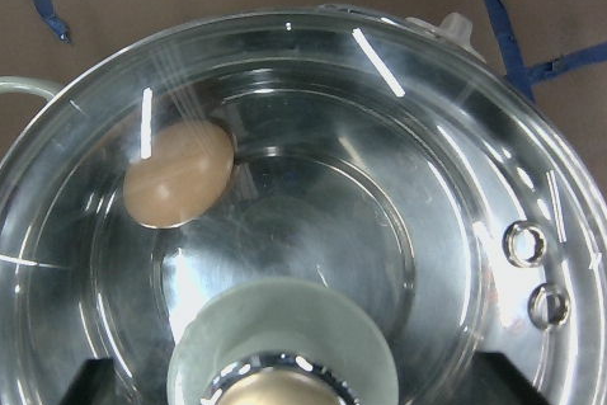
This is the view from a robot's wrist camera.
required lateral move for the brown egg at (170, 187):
Left.
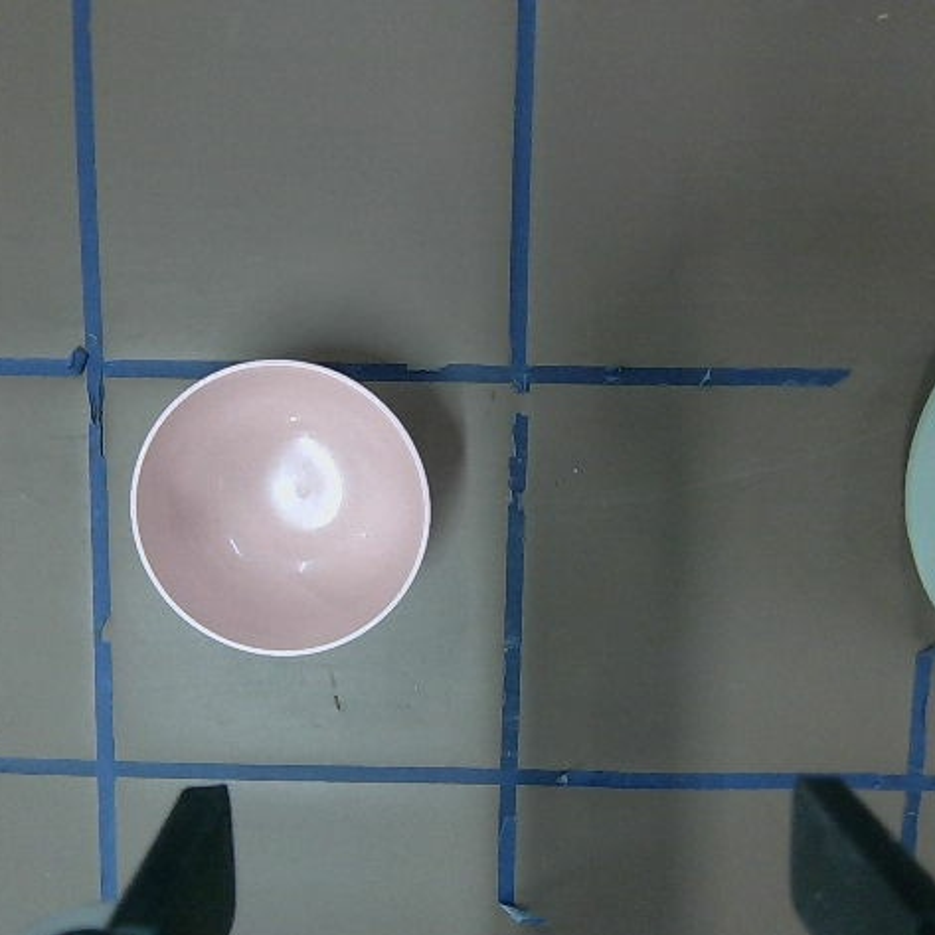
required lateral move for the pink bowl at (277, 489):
Left.
